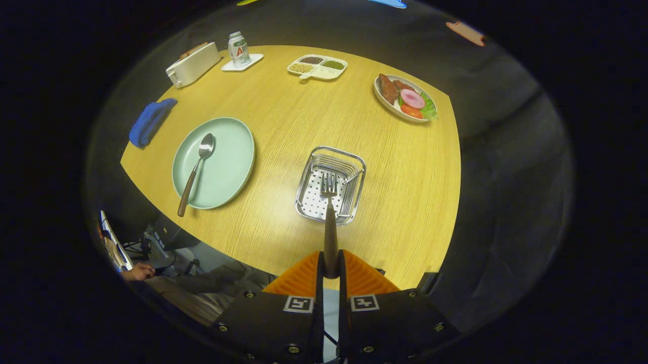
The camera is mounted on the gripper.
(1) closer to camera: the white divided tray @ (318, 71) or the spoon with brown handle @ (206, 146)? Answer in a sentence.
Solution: When the white divided tray @ (318, 71) and the spoon with brown handle @ (206, 146) are compared by distance to the camera, the closer is the spoon with brown handle.
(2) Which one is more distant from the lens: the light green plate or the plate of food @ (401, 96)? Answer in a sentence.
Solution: Of the light green plate and the plate of food @ (401, 96), the one sitting further away is the plate of food.
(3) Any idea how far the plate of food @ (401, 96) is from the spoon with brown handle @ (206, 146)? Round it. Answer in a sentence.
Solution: The straight-line distance between the plate of food @ (401, 96) and the spoon with brown handle @ (206, 146) is 49cm.
